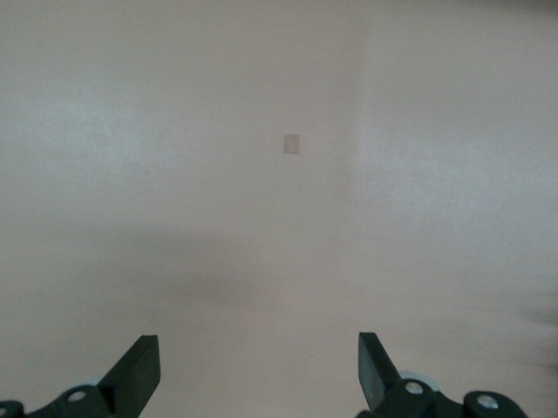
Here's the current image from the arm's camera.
Q: Measure how far pixel column 180, row 137 and pixel column 209, row 289 are from each other. [cm]
A: 24.6 cm.
Q: Depth estimate for pixel column 180, row 137, please. [cm]
A: 53.2 cm.
Q: Let me know whether pixel column 394, row 94 is farther from the camera than 20 cm. Reply YES or NO.
A: YES.
